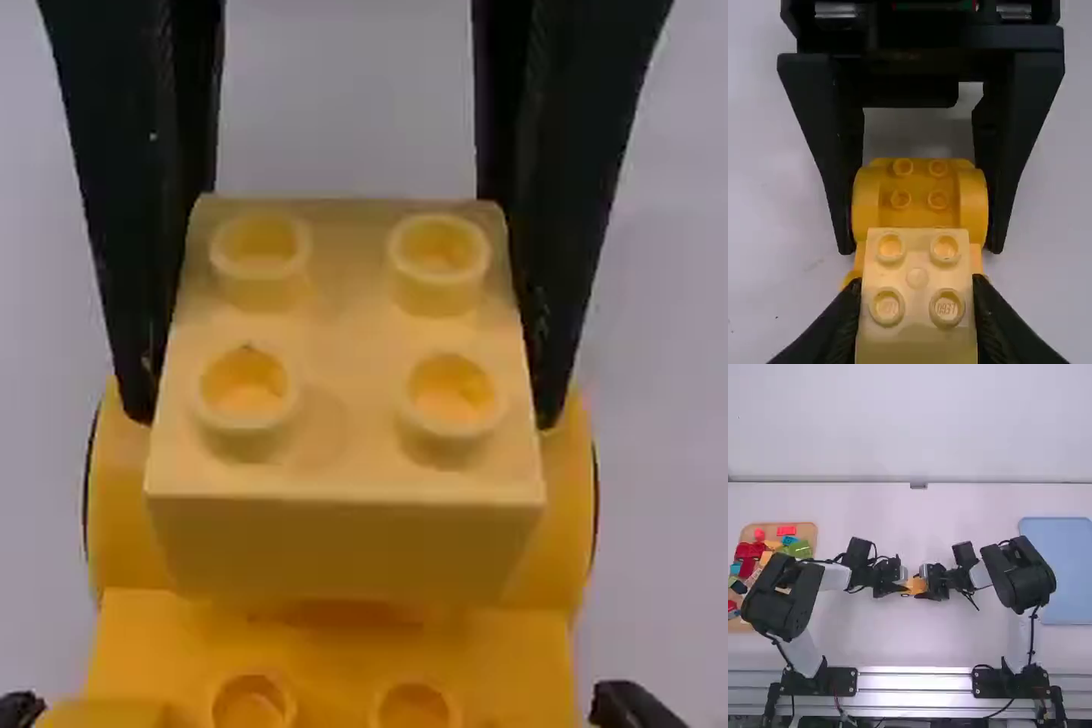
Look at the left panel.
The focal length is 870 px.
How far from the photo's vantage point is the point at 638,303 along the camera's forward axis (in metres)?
0.162

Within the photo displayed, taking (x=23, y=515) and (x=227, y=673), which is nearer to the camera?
(x=227, y=673)

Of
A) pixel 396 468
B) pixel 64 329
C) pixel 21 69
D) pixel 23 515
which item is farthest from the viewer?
pixel 21 69

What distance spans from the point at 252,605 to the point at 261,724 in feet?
0.040

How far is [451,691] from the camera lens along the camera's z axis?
0.275ft

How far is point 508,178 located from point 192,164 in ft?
0.119

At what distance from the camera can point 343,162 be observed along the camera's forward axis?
0.185 m

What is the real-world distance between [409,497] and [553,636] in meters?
0.033

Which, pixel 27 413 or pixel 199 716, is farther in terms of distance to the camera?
pixel 27 413

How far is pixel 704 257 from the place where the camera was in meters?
0.172

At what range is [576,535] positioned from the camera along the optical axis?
94 millimetres

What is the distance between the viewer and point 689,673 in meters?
0.114

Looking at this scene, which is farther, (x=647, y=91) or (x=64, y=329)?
(x=647, y=91)

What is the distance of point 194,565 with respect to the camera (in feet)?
0.244

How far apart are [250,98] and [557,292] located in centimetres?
13.7

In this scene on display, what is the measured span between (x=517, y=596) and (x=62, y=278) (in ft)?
0.340

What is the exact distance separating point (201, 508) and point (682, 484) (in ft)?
0.299

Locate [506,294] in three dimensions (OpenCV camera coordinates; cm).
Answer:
(1.3, -0.6, 8.2)

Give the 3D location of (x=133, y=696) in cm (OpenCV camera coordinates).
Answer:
(-2.3, 3.3, 8.4)

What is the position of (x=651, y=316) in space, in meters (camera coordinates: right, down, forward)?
(0.052, -0.008, 0.160)

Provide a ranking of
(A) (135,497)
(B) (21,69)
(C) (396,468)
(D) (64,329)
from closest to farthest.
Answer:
(C) (396,468)
(A) (135,497)
(D) (64,329)
(B) (21,69)

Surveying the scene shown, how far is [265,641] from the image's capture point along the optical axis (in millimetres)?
88

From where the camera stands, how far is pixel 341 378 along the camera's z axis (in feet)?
0.245
